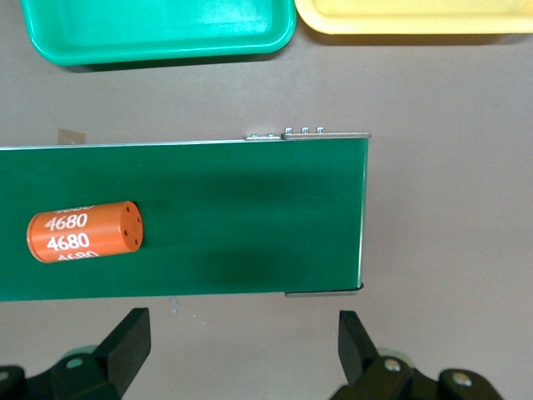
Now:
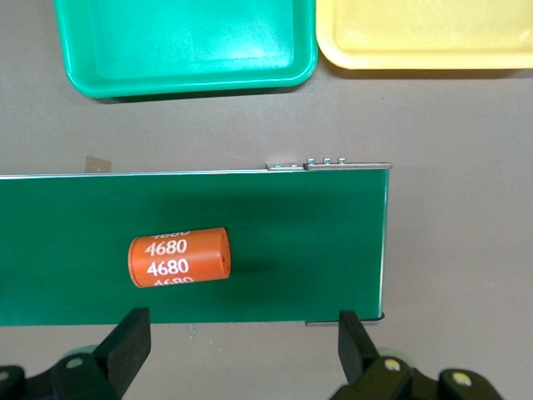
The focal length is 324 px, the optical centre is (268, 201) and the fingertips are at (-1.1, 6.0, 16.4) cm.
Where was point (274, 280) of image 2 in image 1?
[251, 253]
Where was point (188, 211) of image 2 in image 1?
[161, 183]
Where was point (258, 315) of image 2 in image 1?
[239, 287]
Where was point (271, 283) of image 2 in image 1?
[249, 256]
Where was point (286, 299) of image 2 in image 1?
[264, 271]
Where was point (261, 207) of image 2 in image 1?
[237, 178]
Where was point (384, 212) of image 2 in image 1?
[363, 183]
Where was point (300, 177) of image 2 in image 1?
[277, 147]
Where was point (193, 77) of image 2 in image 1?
[167, 43]
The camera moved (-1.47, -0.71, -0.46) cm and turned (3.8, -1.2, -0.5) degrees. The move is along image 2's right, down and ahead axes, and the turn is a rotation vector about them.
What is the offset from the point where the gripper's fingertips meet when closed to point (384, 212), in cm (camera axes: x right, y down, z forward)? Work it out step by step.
Same point in image 1: (363, 183)
Lens distortion: small
With the camera's turn undone = (363, 183) rotated by (-3.8, 1.2, 0.5) degrees = (370, 205)
Parallax in x = 370 - 384 = -14 px
Pixels from centre = 370 - 268 = 102 px
Depth = (focal length * move right - pixels from centre * move ahead) / parallax = (324 * (-1.47) - 102 * (-0.46)) / (-14) = (-476.28 - (-46.92)) / (-14) = -429.36 / (-14) = 30.7 cm
Right of the camera = (x - centre x) * depth / focal length = (384 - 268) * 30.7 / 324 = 11.0 cm
Down from the camera = (y - centre y) * depth / focal length = (212 - 201) * 30.7 / 324 = 1.0 cm
Offset = (right, down, depth) - fingertips = (11.0, 1.0, 30.7) - (-1.1, 6.0, 16.4) = (12.1, -5.0, 14.3) cm
Would closing now pinch that exact spot? no
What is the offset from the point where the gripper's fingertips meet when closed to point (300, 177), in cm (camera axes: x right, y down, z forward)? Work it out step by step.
Same point in image 1: (277, 147)
Lens distortion: small
With the camera's turn undone = (277, 147) rotated by (-3.8, 1.2, 0.5) degrees = (284, 169)
Parallax in x = 284 - 300 = -16 px
Pixels from centre = 284 - 268 = 16 px
Depth = (focal length * move right - pixels from centre * move ahead) / parallax = (324 * (-1.47) - 16 * (-0.46)) / (-16) = (-476.28 - (-7.36)) / (-16) = -468.92 / (-16) = 29.3 cm
Right of the camera = (x - centre x) * depth / focal length = (300 - 268) * 29.3 / 324 = 2.9 cm
Down from the camera = (y - centre y) * depth / focal length = (177 - 201) * 29.3 / 324 = -2.2 cm
Offset = (right, down, depth) - fingertips = (2.9, -2.2, 29.3) - (-1.1, 6.0, 16.4) = (4.0, -8.2, 12.9) cm
Would closing now pinch that exact spot? no
